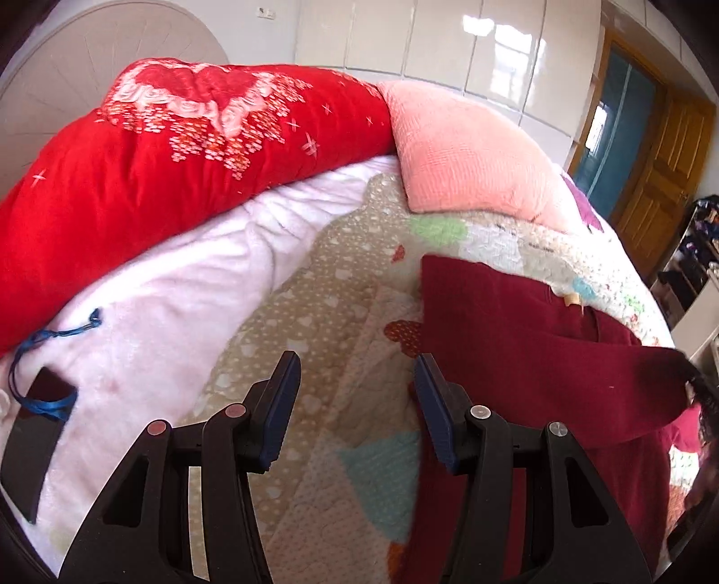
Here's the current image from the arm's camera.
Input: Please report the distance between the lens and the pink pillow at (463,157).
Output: 35.2 cm
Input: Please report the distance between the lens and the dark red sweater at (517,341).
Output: 22.2 cm
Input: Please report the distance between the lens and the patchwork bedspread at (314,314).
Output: 23.2 cm
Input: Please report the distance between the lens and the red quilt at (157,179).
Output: 19.9 cm
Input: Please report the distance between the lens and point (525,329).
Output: 23.4 cm
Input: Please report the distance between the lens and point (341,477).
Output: 14.5 cm
